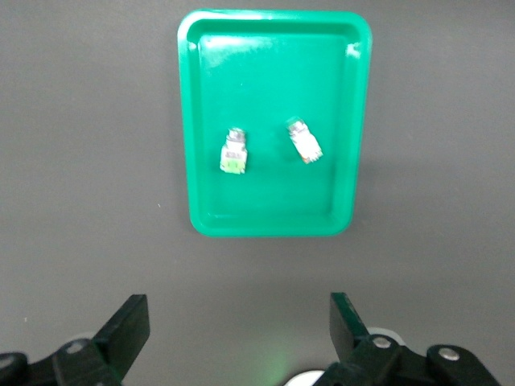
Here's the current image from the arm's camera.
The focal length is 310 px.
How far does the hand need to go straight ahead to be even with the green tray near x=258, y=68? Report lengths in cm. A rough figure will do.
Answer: Roughly 31 centimetres.
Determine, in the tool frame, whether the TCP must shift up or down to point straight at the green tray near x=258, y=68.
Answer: Up.
